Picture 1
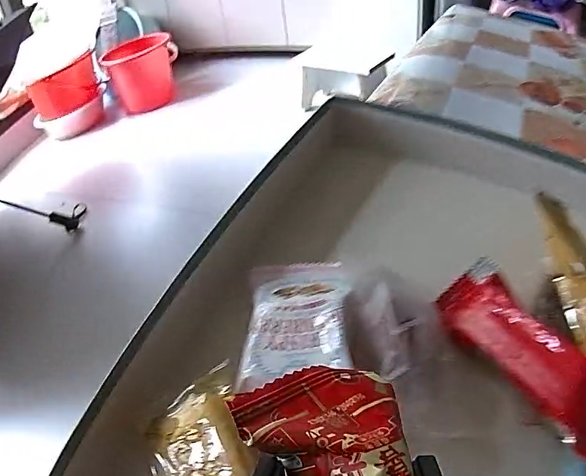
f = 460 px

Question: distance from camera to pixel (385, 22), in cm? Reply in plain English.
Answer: About 146.7 cm.

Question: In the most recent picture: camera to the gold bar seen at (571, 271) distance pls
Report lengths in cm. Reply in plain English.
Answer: Looks like 17.4 cm.

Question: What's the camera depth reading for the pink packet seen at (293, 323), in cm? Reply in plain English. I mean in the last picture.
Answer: 17.4 cm, roughly.

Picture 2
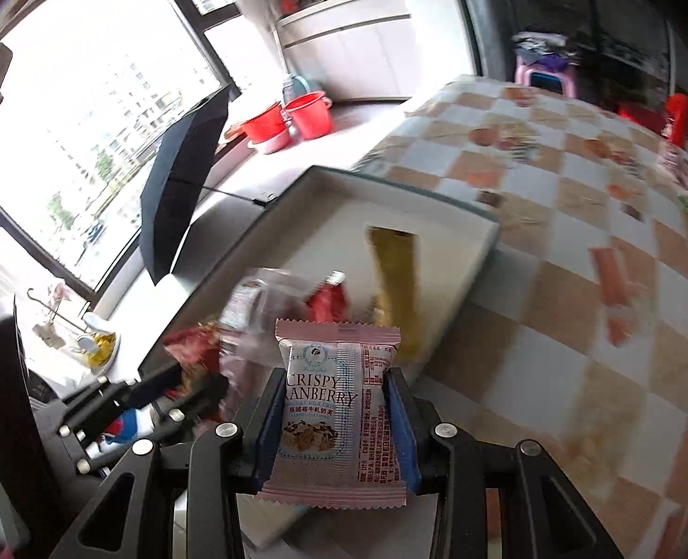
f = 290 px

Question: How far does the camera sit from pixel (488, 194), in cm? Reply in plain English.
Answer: 25.3 cm.

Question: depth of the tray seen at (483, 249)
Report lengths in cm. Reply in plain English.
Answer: It's roughly 18.3 cm from the lens.

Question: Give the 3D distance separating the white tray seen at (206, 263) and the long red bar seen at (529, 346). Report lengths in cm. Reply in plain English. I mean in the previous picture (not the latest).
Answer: 13.7 cm or so.

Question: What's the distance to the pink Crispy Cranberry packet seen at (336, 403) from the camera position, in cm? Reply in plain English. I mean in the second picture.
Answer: Roughly 10.6 cm.

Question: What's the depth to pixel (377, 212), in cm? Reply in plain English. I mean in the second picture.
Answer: Maybe 27.4 cm.

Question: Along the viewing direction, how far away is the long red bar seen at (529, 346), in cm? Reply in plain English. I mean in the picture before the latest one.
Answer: 15.0 cm from the camera.

